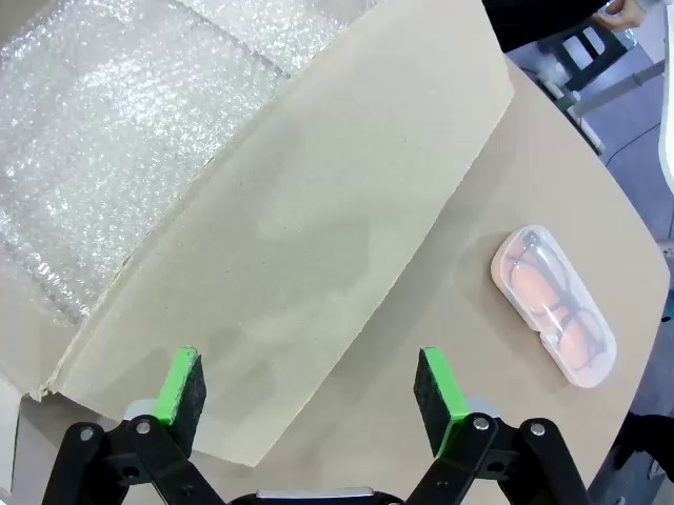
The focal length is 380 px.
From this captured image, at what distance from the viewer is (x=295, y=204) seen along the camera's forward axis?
168 mm

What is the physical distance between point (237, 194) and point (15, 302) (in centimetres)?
19.7

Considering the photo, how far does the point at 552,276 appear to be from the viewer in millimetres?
292

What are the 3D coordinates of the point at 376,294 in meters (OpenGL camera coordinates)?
(0.023, -0.020, -0.226)

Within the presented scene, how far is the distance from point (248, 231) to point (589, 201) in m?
0.341

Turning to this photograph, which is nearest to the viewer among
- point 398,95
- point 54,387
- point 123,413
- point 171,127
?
point 54,387

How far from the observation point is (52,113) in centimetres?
20.3

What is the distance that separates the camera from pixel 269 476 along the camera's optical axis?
22.8 centimetres

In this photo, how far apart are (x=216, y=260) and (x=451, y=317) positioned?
185mm

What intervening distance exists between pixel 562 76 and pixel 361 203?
205.6cm

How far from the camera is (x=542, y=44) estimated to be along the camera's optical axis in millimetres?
1590

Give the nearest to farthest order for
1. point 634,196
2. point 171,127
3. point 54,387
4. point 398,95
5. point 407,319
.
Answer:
point 54,387, point 398,95, point 171,127, point 407,319, point 634,196

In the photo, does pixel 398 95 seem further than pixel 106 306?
Yes

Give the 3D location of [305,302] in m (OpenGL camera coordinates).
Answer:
(-0.016, -0.021, -0.191)

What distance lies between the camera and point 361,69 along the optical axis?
6.58 inches

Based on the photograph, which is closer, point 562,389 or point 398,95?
point 398,95

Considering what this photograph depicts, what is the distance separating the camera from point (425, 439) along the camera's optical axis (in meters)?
0.258

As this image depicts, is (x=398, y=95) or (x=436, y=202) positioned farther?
(x=436, y=202)

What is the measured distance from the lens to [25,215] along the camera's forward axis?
19.4cm

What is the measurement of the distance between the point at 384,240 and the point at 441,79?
0.349 feet

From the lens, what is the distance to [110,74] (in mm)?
217

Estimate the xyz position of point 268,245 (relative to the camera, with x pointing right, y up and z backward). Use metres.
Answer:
(-0.031, 0.006, -0.166)

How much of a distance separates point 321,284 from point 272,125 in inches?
3.29
